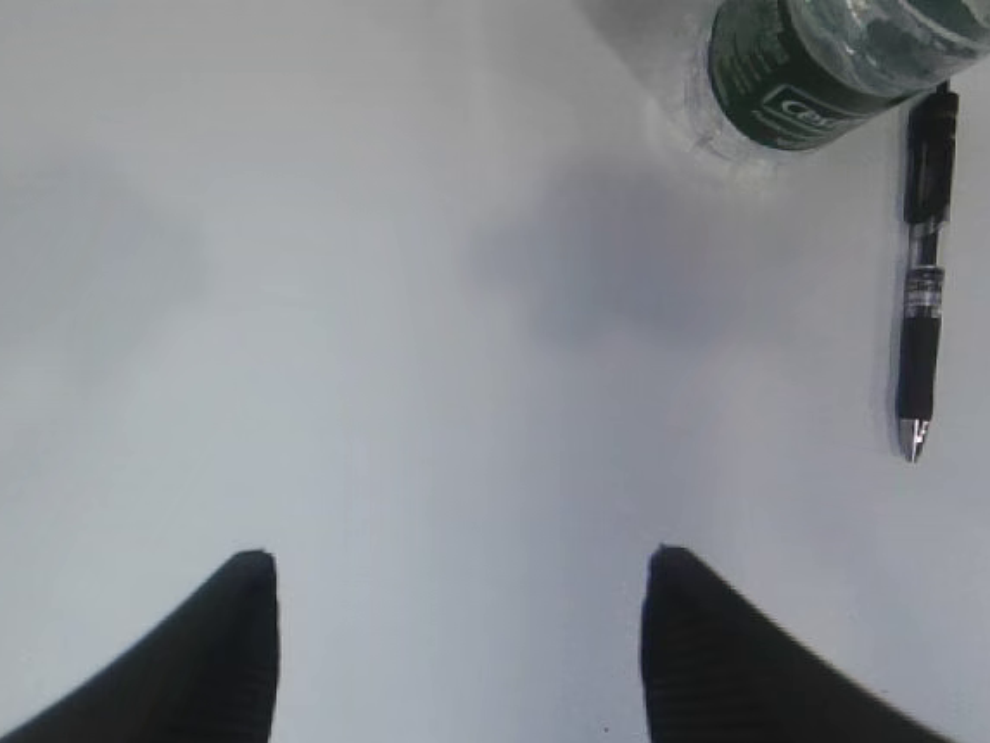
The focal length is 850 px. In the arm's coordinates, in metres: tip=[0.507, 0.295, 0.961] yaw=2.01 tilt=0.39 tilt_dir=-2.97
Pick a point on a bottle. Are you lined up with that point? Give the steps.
Bottle: pixel (788, 73)
Where the gripper would land: (397, 480)
Error right in the image: about 0.111 m
Error up in the image: about 0.127 m
Image right, in the arm's axes = (cos(yaw), sin(yaw)) = (cos(2.01), sin(2.01)) = (-0.425, 0.905)
Image up, in the arm's axes = (-sin(yaw), cos(yaw)) = (-0.905, -0.425)
Move = error right * image right + error up * image up = 0.111 * (-0.425, 0.905) + 0.127 * (-0.905, -0.425) = (-0.162, 0.046) m
New position = tip + move = (0.507, 0.295) + (-0.162, 0.046) = (0.345, 0.341) m
Distance to move = sqrt((-0.162)^2 + 0.046^2) = 0.168 m
Lined up (within 0.02 m)? 0.168 >= 0.02, so no
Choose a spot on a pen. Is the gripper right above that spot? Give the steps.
Pen: pixel (932, 142)
Where the gripper would land: (397, 480)
Error right in the image: about 0.199 m
Error up in the image: about 0.127 m
Image right, in the arm's axes = (cos(yaw), sin(yaw)) = (cos(2.01), sin(2.01)) = (-0.425, 0.905)
Image up, in the arm's axes = (-sin(yaw), cos(yaw)) = (-0.905, -0.425)
Move = error right * image right + error up * image up = 0.199 * (-0.425, 0.905) + 0.127 * (-0.905, -0.425) = (-0.200, 0.126) m
New position = tip + move = (0.507, 0.295) + (-0.200, 0.126) = (0.307, 0.421) m
Distance to move = sqrt((-0.200)^2 + 0.126^2) = 0.236 m
Lined up (within 0.02 m)? 0.236 >= 0.02, so no
